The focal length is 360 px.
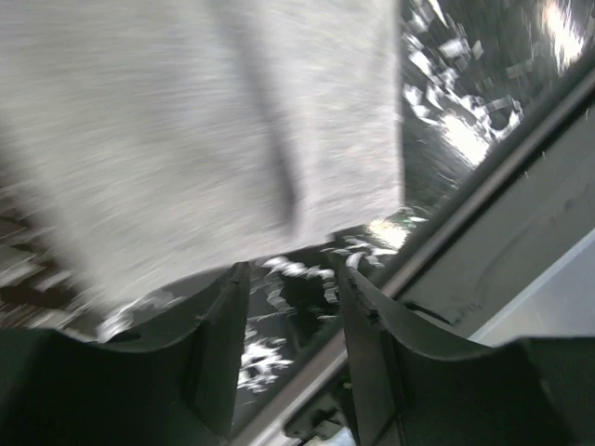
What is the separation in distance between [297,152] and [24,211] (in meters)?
0.16

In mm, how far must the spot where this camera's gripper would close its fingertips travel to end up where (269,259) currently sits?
110

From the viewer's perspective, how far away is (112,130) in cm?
18.5

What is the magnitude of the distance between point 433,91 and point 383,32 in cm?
5.0

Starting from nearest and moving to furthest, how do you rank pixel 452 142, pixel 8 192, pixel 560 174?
pixel 8 192, pixel 452 142, pixel 560 174

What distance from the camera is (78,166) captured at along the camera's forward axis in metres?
0.19

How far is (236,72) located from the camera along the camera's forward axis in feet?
0.61

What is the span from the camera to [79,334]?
0.25 m

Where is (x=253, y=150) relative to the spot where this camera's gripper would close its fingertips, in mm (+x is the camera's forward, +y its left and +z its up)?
(61, 24, 64)

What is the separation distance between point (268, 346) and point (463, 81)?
245 mm

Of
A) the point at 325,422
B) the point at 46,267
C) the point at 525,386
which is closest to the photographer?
the point at 525,386

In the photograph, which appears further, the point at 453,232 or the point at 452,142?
the point at 453,232

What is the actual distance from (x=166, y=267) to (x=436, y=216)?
0.651 feet

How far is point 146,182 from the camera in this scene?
0.670ft

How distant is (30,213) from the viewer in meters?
0.20

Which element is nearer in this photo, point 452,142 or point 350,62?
point 350,62

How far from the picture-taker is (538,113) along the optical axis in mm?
248

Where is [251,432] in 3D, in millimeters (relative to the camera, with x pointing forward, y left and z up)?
(379, 50, -218)

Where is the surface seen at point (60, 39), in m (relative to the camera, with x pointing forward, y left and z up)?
(0.159, 0.106, 0.083)

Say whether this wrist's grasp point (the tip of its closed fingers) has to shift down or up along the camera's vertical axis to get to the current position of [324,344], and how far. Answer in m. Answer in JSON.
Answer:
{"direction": "down", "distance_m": 0.090}

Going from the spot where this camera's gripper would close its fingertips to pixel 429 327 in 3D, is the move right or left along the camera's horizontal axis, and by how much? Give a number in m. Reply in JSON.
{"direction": "right", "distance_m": 0.032}

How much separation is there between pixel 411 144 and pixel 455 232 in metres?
0.10

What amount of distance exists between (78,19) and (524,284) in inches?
15.49

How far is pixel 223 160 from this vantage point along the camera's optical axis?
20.9cm

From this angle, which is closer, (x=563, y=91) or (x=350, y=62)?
(x=350, y=62)

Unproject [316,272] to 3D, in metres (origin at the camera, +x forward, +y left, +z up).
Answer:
(0.275, -0.013, -0.035)

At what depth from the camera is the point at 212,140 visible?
0.20 m
